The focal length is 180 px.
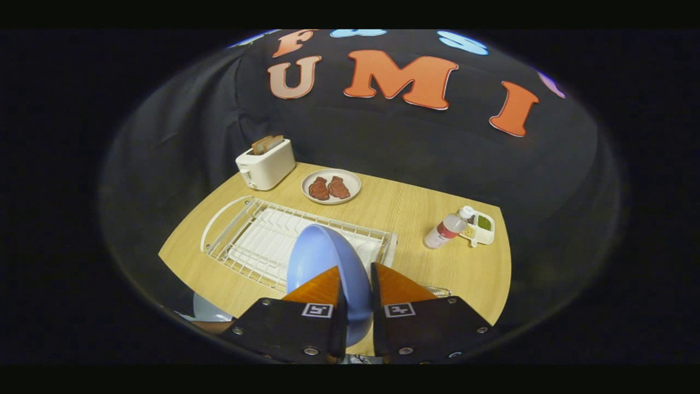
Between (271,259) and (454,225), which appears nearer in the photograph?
(454,225)

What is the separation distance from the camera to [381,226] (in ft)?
1.58

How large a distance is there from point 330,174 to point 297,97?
1.259 ft

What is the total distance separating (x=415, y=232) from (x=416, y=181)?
11.18 inches

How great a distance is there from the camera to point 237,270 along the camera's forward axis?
1.186 ft

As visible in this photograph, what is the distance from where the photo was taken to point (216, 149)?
0.70 meters

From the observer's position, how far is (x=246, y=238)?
421mm

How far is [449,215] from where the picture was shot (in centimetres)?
35.5

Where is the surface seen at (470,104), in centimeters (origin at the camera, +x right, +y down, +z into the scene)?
(34.5, -34.4, 36.9)

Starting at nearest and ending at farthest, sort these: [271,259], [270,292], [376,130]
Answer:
[270,292] → [271,259] → [376,130]

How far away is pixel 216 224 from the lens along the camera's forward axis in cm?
45.0

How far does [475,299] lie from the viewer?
0.33 m

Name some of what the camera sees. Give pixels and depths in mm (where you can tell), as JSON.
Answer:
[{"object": "clear bottle", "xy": [445, 229]}, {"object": "white wire dish rack", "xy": [241, 235]}, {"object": "small divided tray", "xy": [481, 226], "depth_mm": 468}, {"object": "blue plate", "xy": [322, 258]}, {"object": "white toaster", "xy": [265, 164], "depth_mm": 473}, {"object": "wooden tabletop", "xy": [437, 268], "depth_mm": 396}]

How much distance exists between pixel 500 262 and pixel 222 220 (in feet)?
2.91

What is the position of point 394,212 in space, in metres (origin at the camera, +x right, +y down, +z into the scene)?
(0.116, 0.028, 0.520)

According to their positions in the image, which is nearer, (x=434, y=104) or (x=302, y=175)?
(x=434, y=104)

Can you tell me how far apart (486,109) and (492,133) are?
0.10m

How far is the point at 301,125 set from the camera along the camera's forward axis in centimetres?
65.3
